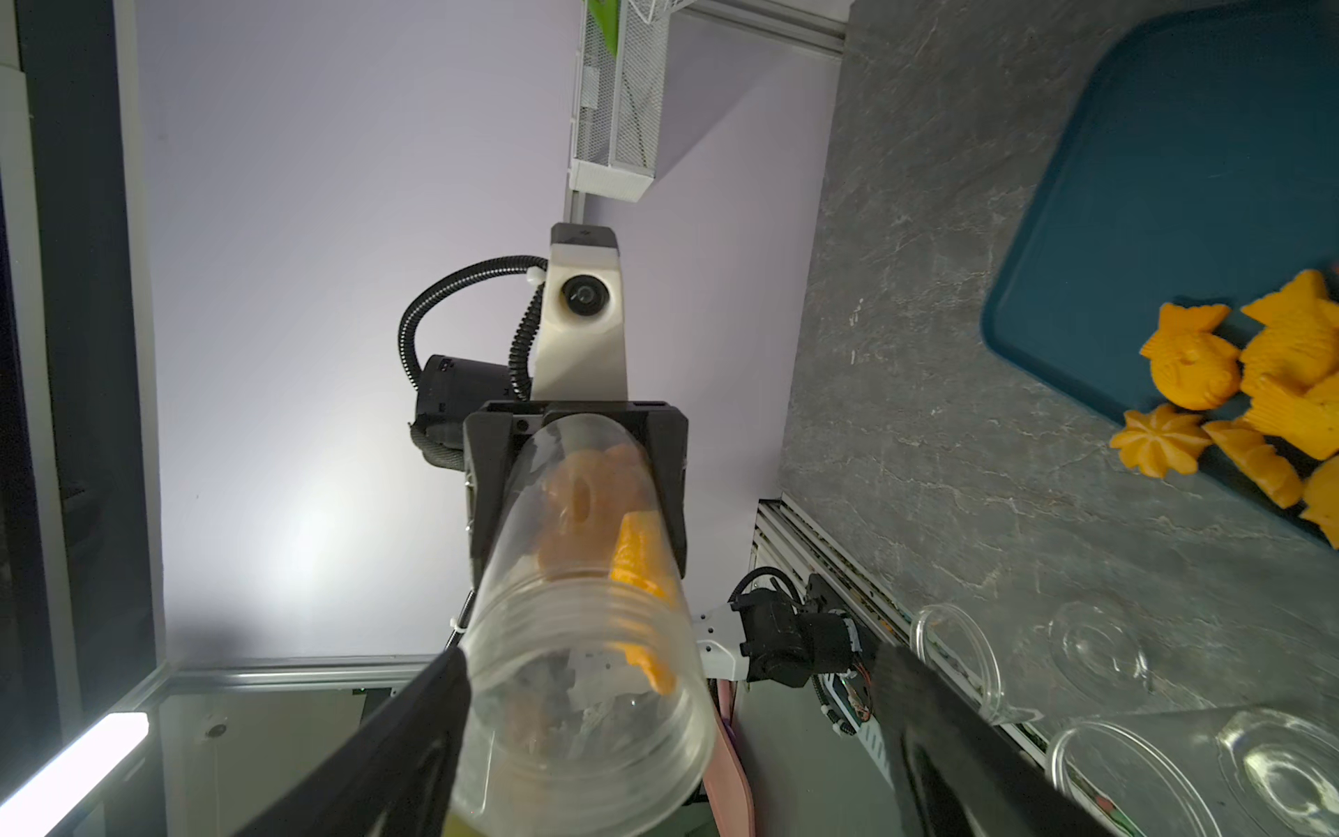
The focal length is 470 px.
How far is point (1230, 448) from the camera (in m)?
0.240
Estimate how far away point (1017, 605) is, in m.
0.373
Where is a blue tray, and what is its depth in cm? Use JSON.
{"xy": [1183, 207], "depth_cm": 28.7}
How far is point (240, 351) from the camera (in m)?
0.643
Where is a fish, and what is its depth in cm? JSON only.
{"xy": [1192, 358], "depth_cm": 26.4}
